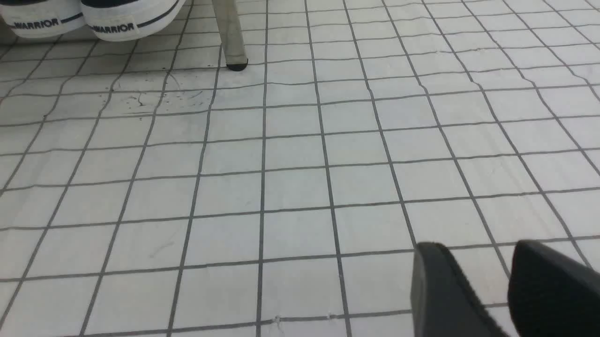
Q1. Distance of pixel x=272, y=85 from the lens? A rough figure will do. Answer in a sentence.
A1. The depth is 40cm.

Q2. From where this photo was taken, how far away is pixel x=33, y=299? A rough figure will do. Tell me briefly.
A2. Estimated at 25cm.

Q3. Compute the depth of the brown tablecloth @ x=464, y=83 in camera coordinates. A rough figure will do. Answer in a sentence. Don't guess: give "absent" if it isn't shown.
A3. absent

